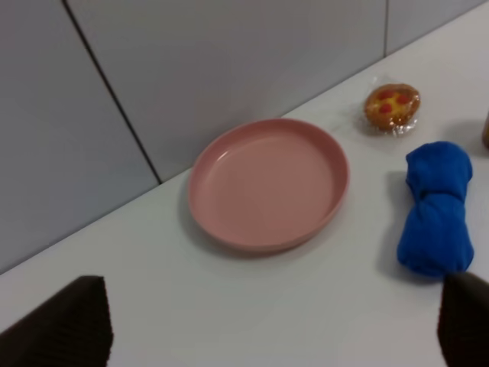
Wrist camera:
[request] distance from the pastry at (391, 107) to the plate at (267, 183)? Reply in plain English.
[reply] The Euclidean distance from the pastry at (391, 107) to the plate at (267, 183) measures 18.8 centimeters.
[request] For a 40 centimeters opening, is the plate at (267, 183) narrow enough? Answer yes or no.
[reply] yes
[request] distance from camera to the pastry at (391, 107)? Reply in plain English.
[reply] The pastry at (391, 107) is at a depth of 59.8 centimeters.
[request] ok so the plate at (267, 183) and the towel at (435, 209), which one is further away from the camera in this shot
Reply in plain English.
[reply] Depth comparison of the plate at (267, 183) and the towel at (435, 209): the farther is the plate.
